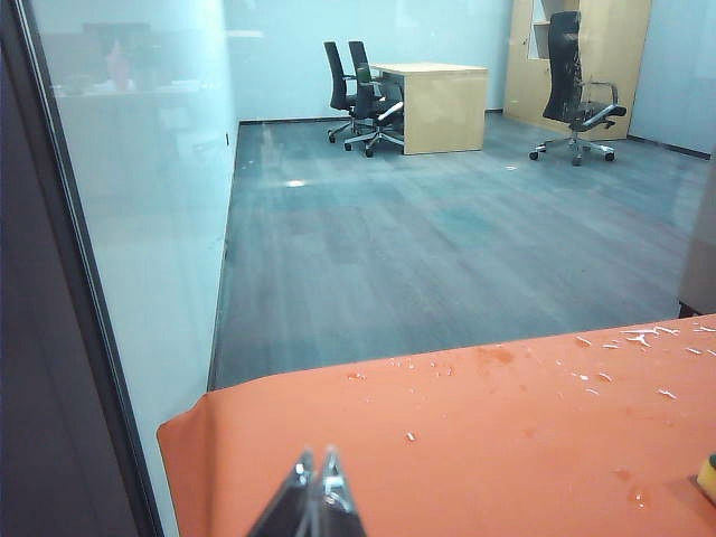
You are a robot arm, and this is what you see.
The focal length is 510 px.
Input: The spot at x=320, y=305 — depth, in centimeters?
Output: 187.3 cm.
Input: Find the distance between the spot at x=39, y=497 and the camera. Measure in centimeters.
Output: 44.8 cm.
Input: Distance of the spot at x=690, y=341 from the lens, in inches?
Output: 20.9 in.
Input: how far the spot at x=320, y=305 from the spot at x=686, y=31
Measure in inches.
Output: 117.6 in.
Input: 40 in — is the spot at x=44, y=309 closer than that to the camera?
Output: Yes.
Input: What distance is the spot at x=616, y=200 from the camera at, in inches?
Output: 114.9 in.
